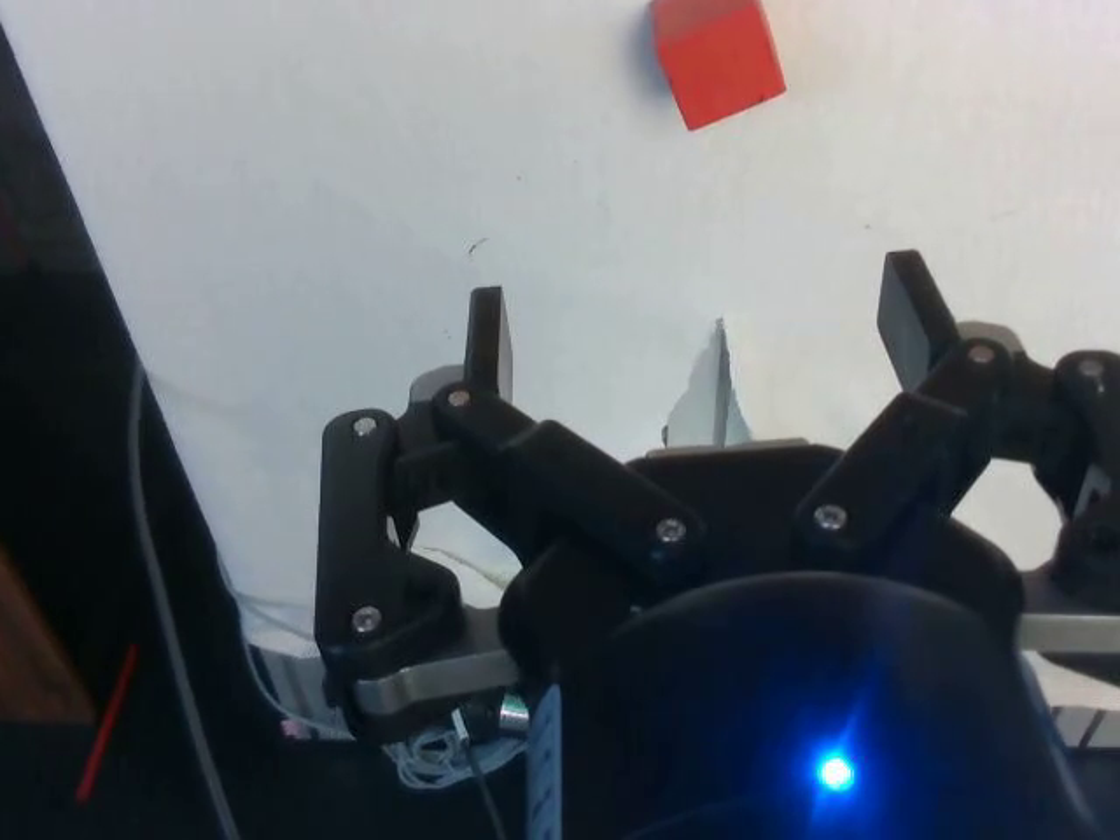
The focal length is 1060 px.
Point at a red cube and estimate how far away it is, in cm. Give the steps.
Location: (716, 58)
Edges: (659, 69), (772, 37)
Size in pixels = √((772 − 659)² + (69 − 37)²) = 117 px
Physical size ≈ 5.2 cm
Depth = focal length × physical size / size in pixels = 1060 × 5.2 / 117 = 47.1 cm
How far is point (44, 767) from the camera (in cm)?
105.6
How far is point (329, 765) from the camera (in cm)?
104.4
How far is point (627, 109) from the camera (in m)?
0.565
